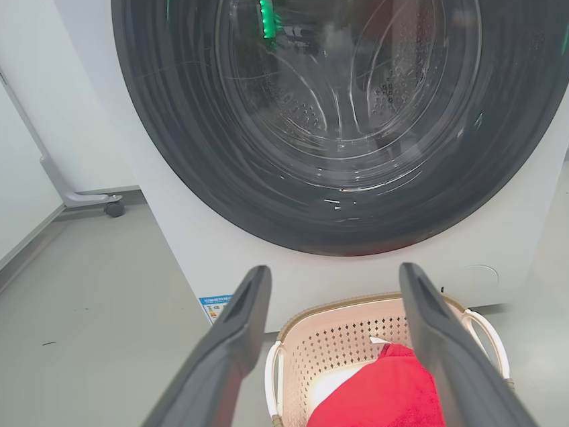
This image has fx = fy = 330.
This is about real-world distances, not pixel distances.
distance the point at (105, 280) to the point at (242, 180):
620 millimeters
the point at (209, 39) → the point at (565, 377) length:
665 millimeters
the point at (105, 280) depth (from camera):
848 millimeters
